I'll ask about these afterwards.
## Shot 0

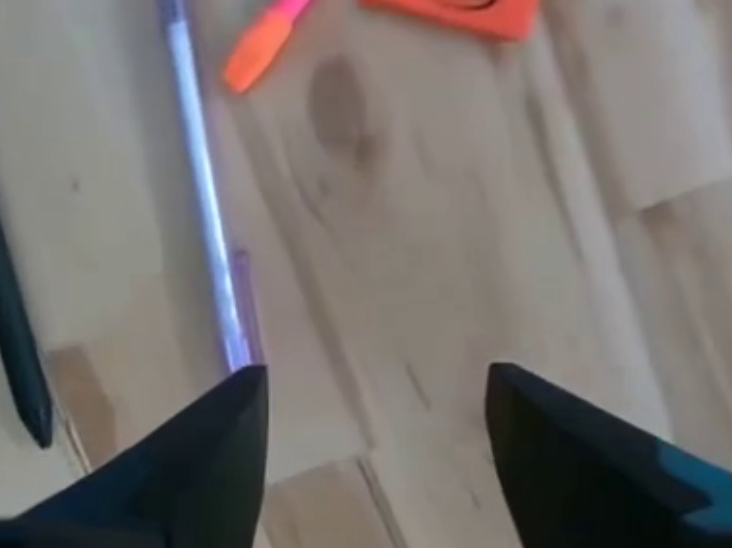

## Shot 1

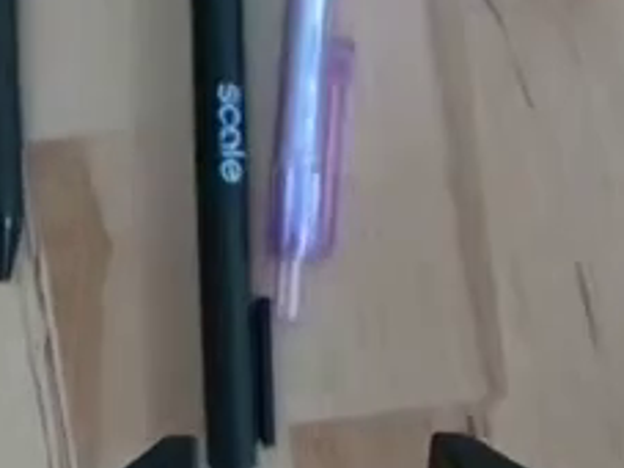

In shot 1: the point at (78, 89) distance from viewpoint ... 0.178m
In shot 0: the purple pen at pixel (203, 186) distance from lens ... 0.183m
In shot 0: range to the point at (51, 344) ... 0.186m
